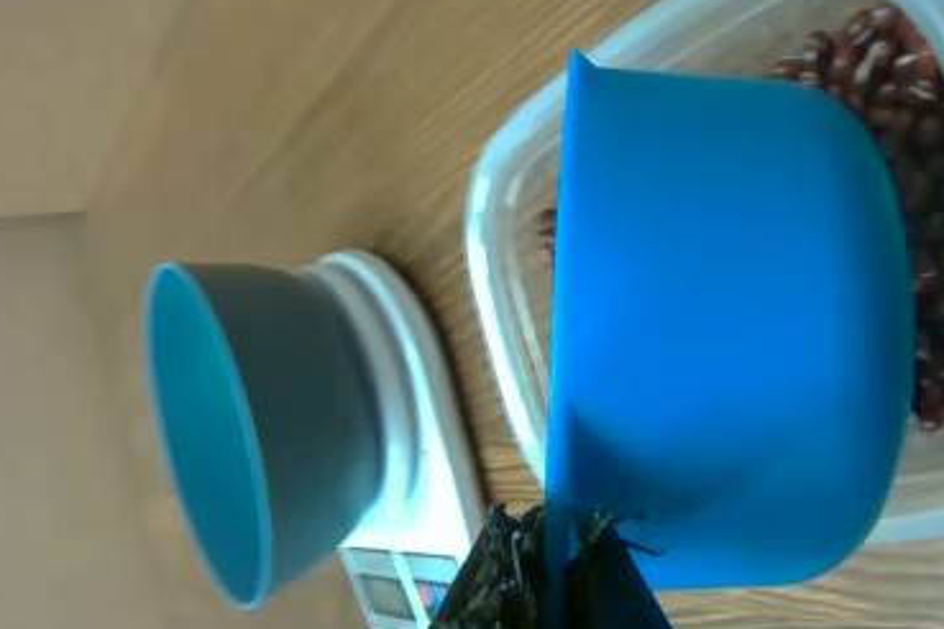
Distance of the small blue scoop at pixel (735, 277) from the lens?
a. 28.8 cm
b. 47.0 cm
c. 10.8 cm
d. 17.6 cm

c. 10.8 cm

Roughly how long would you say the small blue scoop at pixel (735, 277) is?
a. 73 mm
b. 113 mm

a. 73 mm

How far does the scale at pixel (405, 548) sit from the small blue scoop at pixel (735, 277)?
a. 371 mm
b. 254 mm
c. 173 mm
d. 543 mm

a. 371 mm

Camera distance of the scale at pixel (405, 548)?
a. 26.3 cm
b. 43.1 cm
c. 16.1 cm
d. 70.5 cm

b. 43.1 cm

